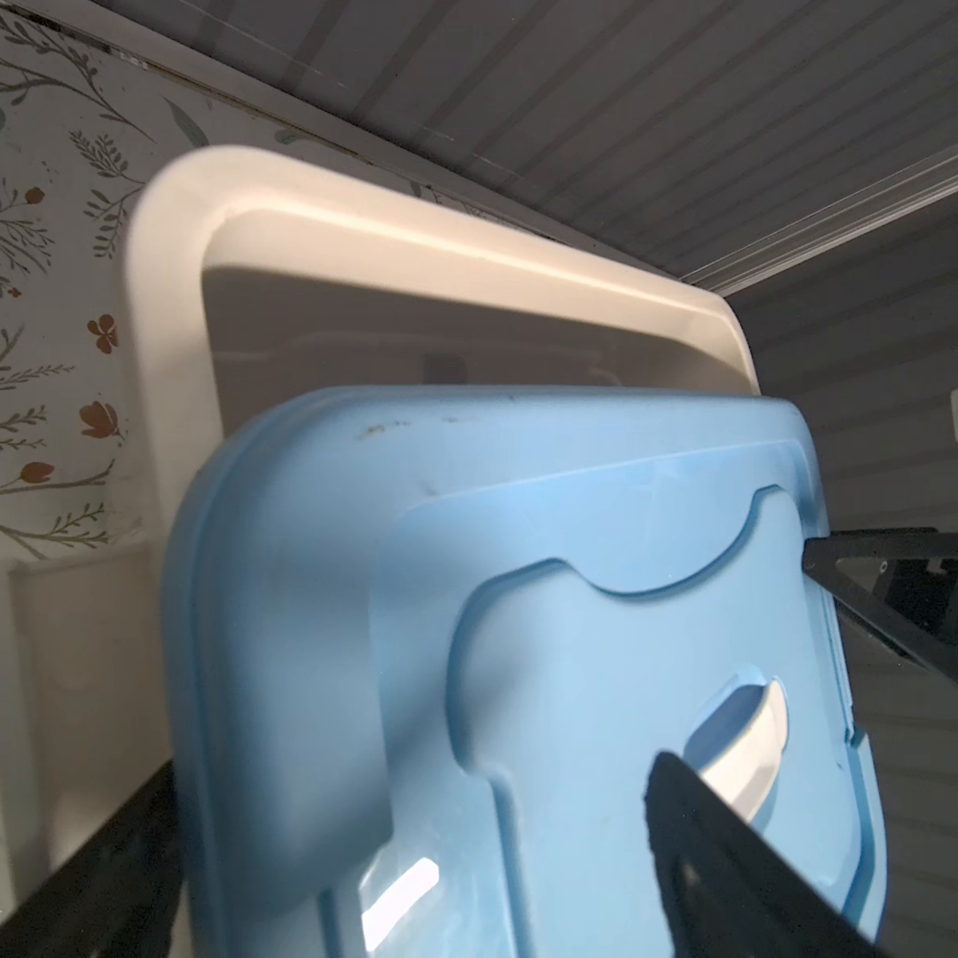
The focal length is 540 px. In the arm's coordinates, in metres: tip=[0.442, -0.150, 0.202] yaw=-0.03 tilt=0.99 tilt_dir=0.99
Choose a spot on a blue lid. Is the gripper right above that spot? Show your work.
Blue lid: pixel (480, 583)
Where the gripper would land: (415, 790)
Gap right in the picture ≈ 0.013 m
Gap up in the picture ≈ 0.034 m
Picture right, in the arm's axes = (cos(yaw), sin(yaw)) = (cos(-0.03), sin(-0.03)) = (1.000, -0.030)
Picture up, in the arm's axes = (-sin(yaw), cos(yaw)) = (0.030, 1.000)
Move = gap right * picture right + gap up * picture up = 0.013 * (1.000, -0.030) + 0.034 * (0.030, 1.000) = (0.014, 0.034) m
Goal = tip + move = (0.442, -0.150) + (0.014, 0.034) = (0.456, -0.116) m
Length of the move = sqrt(0.014^2 + 0.034^2) = 0.037 m
Lined up (within 0.02 m)? 0.037 >= 0.02, so no
